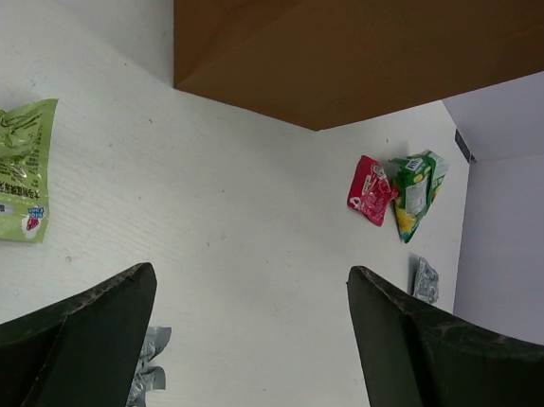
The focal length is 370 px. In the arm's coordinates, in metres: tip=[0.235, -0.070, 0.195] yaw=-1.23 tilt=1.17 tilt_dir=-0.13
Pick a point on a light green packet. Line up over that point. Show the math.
Light green packet: at (8, 147)
Going straight down, the gripper lands at: (79, 266)
Offset right in the picture ≈ -0.055 m
Offset up in the picture ≈ 0.072 m
Picture right, in the arm's axes = (cos(yaw), sin(yaw)) = (cos(-1.23), sin(-1.23)) = (0.334, -0.942)
Picture up, in the arm's axes = (-sin(yaw), cos(yaw)) = (0.942, 0.334)
Move = offset right · picture right + offset up · picture up = -0.055 · (0.334, -0.942) + 0.072 · (0.942, 0.334) = (0.049, 0.076) m
Goal = tip + move = (0.235, -0.070) + (0.049, 0.076) = (0.284, 0.006) m
Distance to move = √(0.049² + 0.076²) = 0.090 m
Lined up already (within 0.02 m)? 0.090 ≥ 0.02, so no
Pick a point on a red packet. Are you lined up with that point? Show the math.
Red packet: at (371, 193)
Going straight down, the gripper lands at: (79, 266)
Offset right in the picture ≈ 0.392 m
Offset up in the picture ≈ 0.102 m
Picture right, in the arm's axes = (cos(yaw), sin(yaw)) = (cos(-1.23), sin(-1.23)) = (0.334, -0.942)
Picture up, in the arm's axes = (-sin(yaw), cos(yaw)) = (0.942, 0.334)
Move = offset right · picture right + offset up · picture up = 0.392 · (0.334, -0.942) + 0.102 · (0.942, 0.334) = (0.227, -0.335) m
Goal = tip + move = (0.235, -0.070) + (0.227, -0.335) = (0.462, -0.405) m
Distance to move = √(0.227² + (-0.335)²) = 0.405 m
Lined up (within 0.02 m)? 0.405 ≥ 0.02, so no
